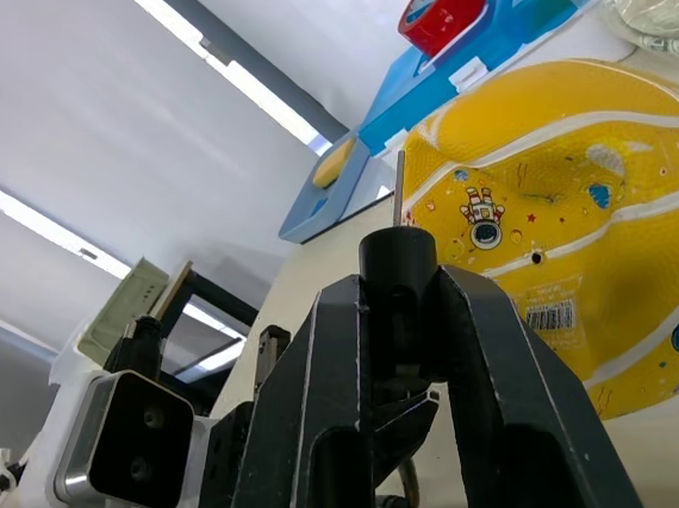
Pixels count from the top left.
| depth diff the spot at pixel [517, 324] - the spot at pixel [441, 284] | -2.1 centimeters |
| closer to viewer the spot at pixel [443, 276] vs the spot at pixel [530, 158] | the spot at pixel [443, 276] |
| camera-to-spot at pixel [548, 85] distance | 18.5 centimeters |
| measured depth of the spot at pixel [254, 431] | 6.2 centimeters |
